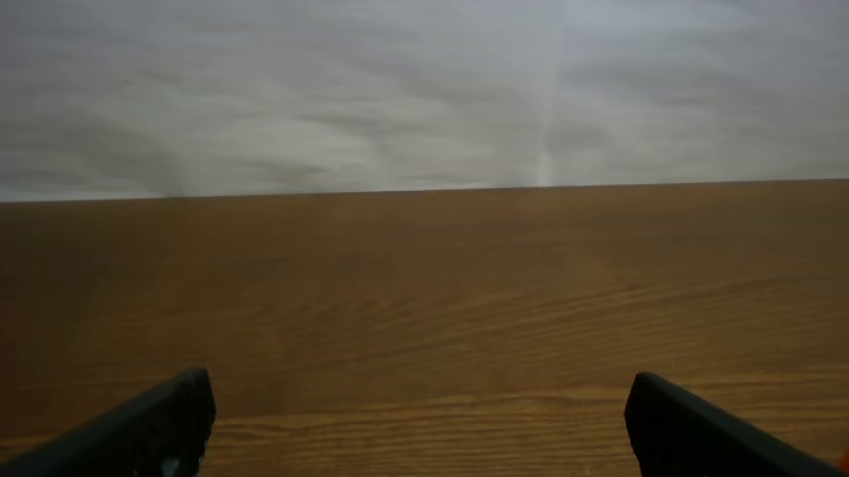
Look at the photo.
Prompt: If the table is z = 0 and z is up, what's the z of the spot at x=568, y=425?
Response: 0.0 cm

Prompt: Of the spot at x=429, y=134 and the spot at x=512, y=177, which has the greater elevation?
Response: the spot at x=429, y=134

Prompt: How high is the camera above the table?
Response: 25.3 cm

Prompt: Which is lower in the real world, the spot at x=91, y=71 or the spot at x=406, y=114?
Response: the spot at x=406, y=114

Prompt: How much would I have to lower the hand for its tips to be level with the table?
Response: 17.4 cm

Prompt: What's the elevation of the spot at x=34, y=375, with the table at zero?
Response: 0.0 cm

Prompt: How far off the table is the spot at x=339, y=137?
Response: 8.1 cm

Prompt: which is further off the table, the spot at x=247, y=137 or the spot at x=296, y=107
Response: the spot at x=296, y=107

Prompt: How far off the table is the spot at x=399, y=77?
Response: 15.9 cm

